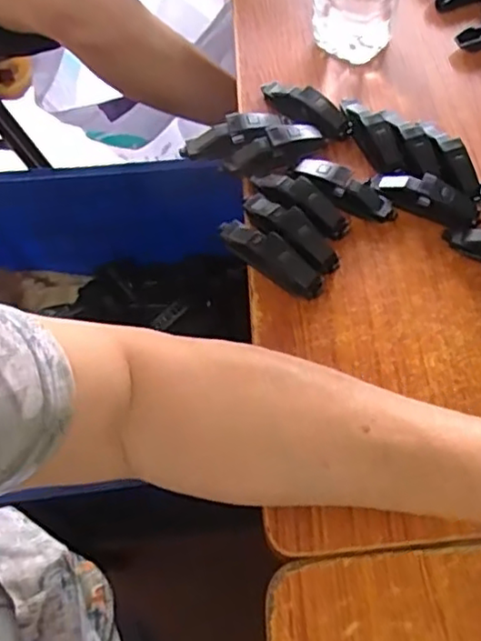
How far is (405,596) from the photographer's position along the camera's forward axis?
0.32m

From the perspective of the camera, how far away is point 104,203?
0.90 m

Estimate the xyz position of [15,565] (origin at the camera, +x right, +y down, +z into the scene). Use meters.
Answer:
(-0.127, 0.139, 0.402)

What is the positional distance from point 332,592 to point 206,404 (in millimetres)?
111

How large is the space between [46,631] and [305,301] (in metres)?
0.23

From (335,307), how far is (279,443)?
0.12m

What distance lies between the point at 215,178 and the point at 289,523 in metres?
0.61

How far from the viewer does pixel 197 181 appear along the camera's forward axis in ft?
2.87

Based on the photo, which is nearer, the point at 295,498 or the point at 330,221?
the point at 295,498

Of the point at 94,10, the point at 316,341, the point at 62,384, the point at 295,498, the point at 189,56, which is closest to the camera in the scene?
the point at 62,384

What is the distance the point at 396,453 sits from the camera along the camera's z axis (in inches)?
11.78

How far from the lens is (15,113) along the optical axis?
0.95 metres

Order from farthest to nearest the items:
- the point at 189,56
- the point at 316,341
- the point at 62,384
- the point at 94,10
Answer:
the point at 189,56
the point at 94,10
the point at 316,341
the point at 62,384

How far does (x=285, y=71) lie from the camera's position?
1.646ft

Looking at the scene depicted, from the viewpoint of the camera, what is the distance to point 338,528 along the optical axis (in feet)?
1.11

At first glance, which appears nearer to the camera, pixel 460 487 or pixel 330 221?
pixel 460 487

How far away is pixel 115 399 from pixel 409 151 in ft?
0.87

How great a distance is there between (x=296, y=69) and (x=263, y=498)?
34.4 cm

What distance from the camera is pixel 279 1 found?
564 mm

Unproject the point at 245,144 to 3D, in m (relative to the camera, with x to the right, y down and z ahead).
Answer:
(0.004, -0.128, 0.452)

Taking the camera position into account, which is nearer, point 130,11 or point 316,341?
point 316,341

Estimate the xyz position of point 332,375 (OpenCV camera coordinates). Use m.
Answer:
(0.048, 0.028, 0.329)

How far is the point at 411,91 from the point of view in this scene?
19.32 inches
